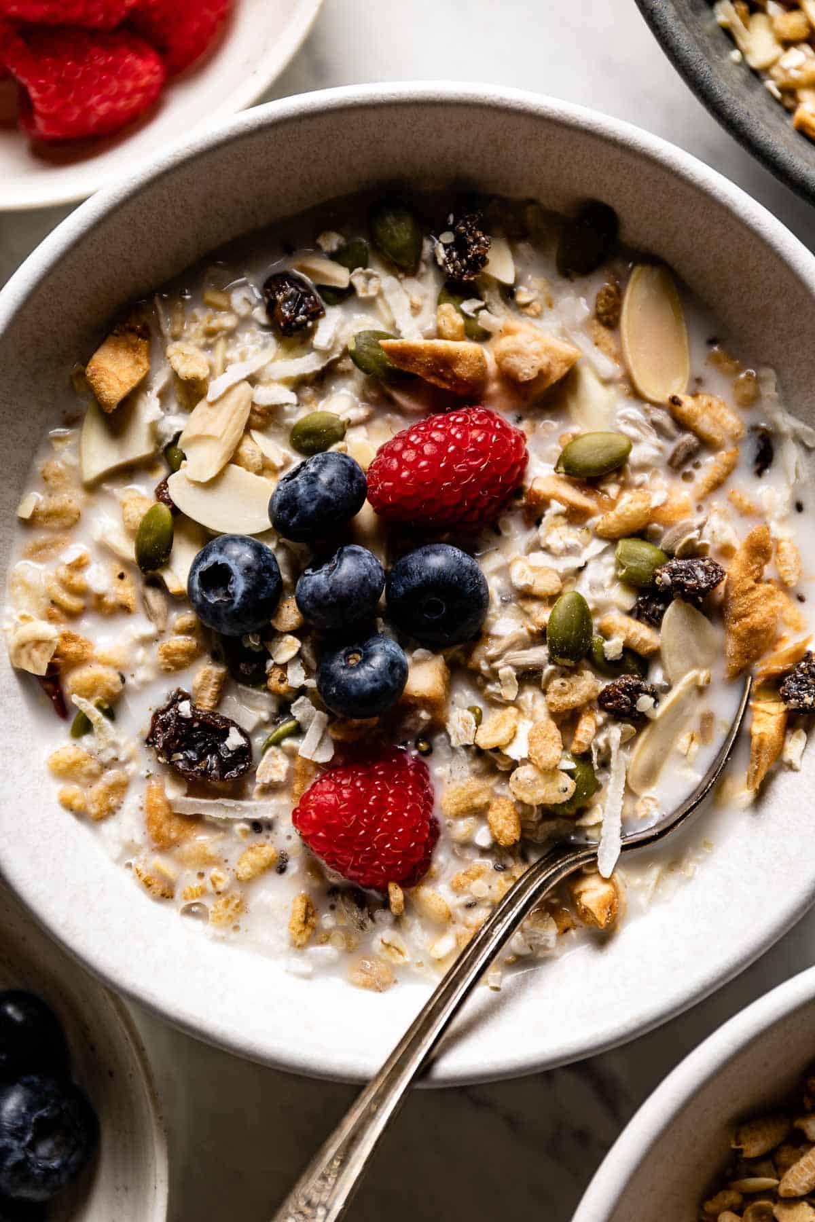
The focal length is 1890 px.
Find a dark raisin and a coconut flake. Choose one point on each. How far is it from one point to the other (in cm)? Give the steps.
Dark raisin: pixel (198, 741), depth ≈ 28.2 cm
Coconut flake: pixel (612, 806), depth ≈ 27.7 cm
Offset in the image plane ≈ 6.2 cm
Depth offset = 28.2 − 27.7 = 0.5 cm
Straight-line distance = √(offset in the image plane² + depth offset²) = √(6.2² + 0.5²) = 6.2 cm
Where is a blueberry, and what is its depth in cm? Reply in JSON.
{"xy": [437, 595], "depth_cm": 27.0}
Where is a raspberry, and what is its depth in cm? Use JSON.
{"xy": [449, 470], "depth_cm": 27.1}
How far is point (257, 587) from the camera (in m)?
0.273
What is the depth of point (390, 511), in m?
0.276
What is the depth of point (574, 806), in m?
0.279
